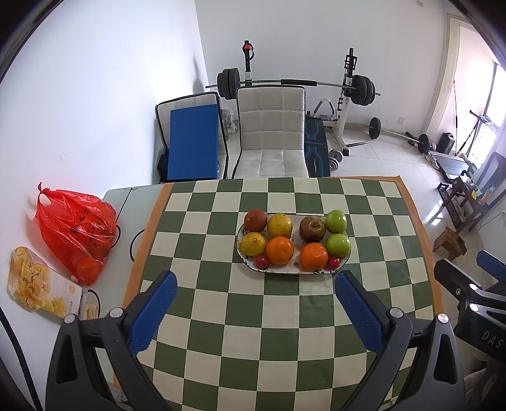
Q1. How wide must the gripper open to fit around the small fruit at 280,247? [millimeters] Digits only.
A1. 61

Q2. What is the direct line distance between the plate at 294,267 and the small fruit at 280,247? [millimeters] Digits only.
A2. 64

